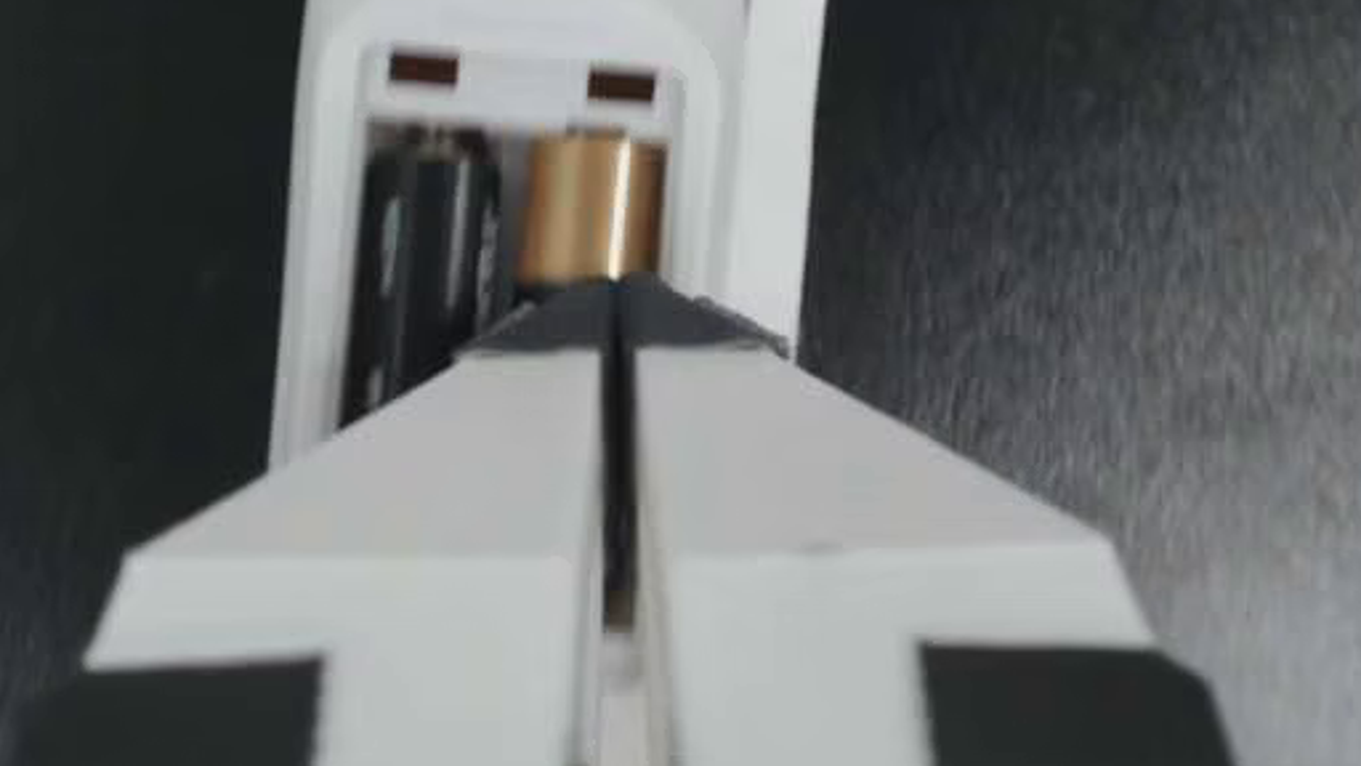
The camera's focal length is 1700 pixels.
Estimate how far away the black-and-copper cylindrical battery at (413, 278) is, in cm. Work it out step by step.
Actual size: about 1.4 cm
Edges: (356, 272), (491, 286)
Size in pixels = sqrt((491 - 356)^2 + (286 - 272)^2) = 136 px
Distance = focal length * actual size / size in pixels = 1700 * 1.4 / 136 = 17.5 cm
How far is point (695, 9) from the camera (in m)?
0.175
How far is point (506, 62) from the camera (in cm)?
17.2
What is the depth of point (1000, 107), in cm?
19.3
